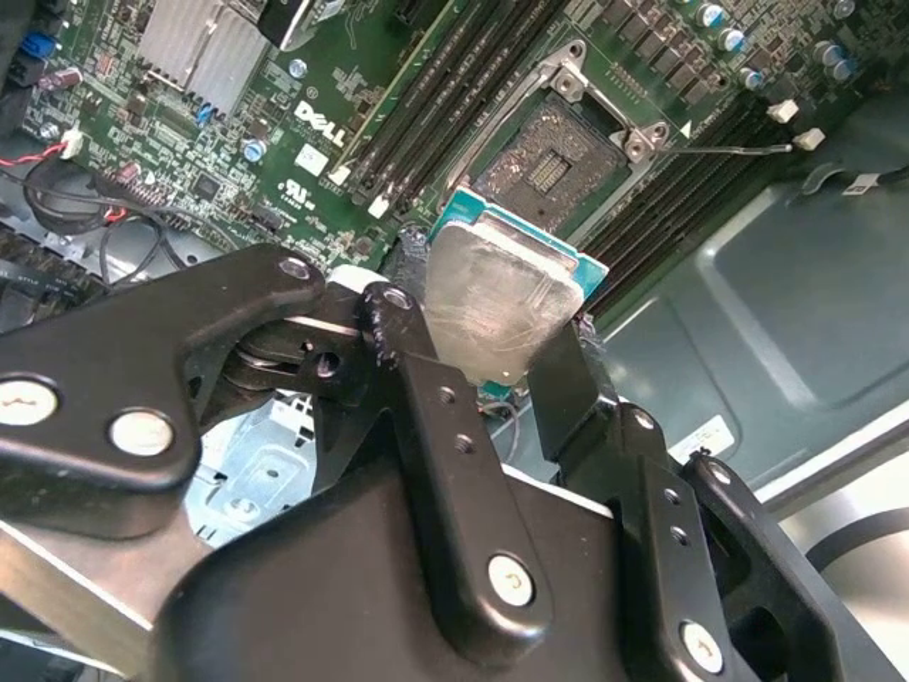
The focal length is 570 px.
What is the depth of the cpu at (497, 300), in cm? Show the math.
Actual size ≈ 3.9 cm
Endpoints: (428, 260), (554, 333)
Size in the image = √((554 - 428)² + (333 - 260)²) = 146 px
Distance = focal length × actual size / size in the image = 570 × 3.9 / 146 = 15.2 cm
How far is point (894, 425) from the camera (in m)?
0.171
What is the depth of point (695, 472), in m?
0.110
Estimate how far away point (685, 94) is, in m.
0.253
